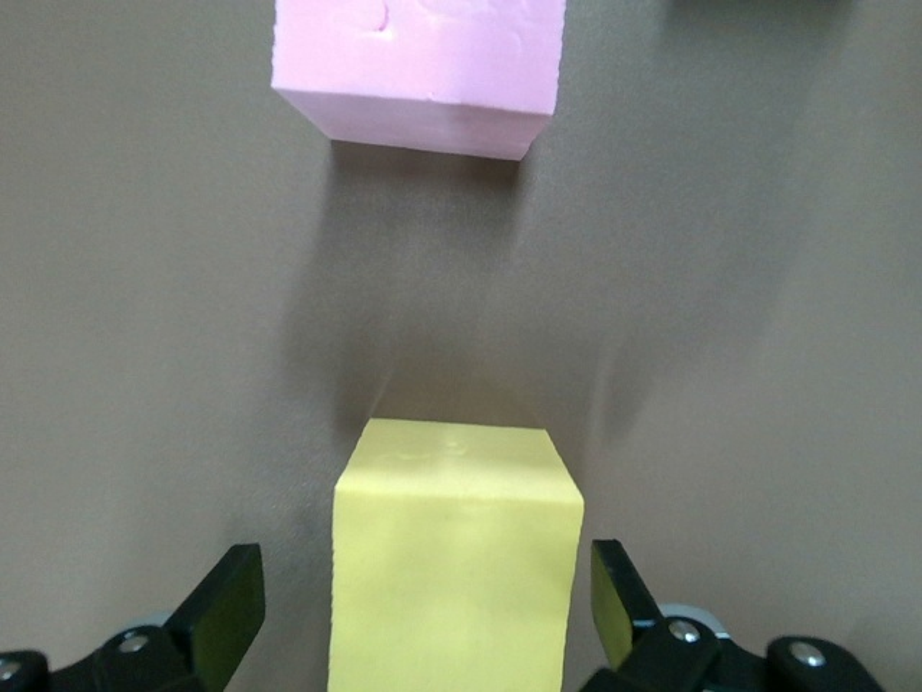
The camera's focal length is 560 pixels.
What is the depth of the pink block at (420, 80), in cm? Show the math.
Physical size: about 6.3 cm
Edge pixels: (271, 80), (558, 80)
Size in pixels = 558 - 271 = 287 px
Distance = focal length * physical size / size in pixels = 560 * 6.3 / 287 = 12.3 cm
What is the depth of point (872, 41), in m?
0.176
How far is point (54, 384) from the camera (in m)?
0.192
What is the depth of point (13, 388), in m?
0.192
